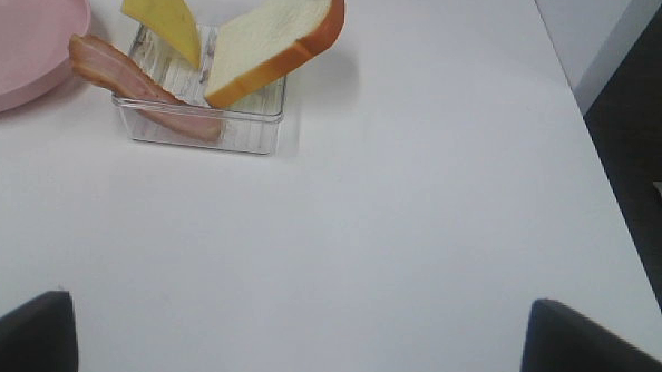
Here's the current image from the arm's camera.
Counting only the direction the gripper points, the bread slice at column 274, row 38 is ahead of the jaw tips by 36 cm.
Counting only the direction the gripper points, the crust at column 309, row 46 is ahead of the jaw tips by 34 cm.
Counting only the direction the gripper points, the yellow cheese slice at column 153, row 1 is ahead of the jaw tips by 42 cm.
